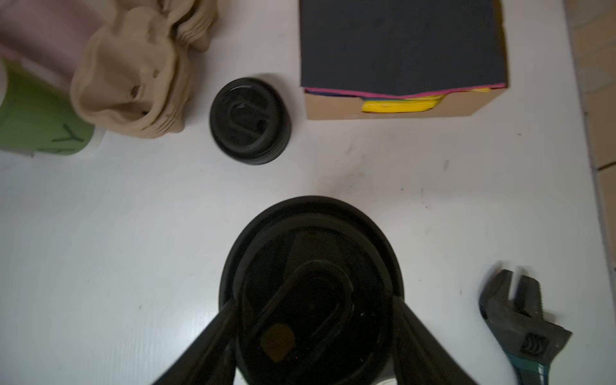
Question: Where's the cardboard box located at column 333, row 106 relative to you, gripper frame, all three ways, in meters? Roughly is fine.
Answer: right 0.02 meters / up 0.05 meters / forward 0.19 meters

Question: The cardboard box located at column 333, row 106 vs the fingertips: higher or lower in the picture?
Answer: higher

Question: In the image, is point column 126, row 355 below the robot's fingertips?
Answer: yes

